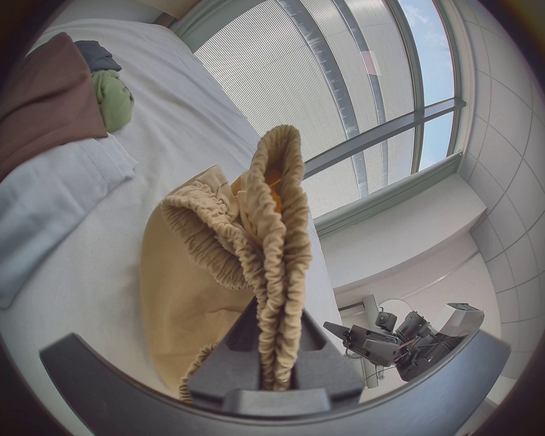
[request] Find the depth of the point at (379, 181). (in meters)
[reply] Roughly 1.560 m.
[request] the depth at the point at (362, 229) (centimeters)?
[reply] Roughly 189.1 cm.
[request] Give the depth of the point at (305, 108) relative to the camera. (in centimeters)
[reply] Roughly 101.1 cm.
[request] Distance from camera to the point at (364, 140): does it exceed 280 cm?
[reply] No.
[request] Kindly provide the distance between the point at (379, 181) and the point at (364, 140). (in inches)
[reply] Roughly 25.5 in.
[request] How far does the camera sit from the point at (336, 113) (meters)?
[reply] Roughly 1.056 m.
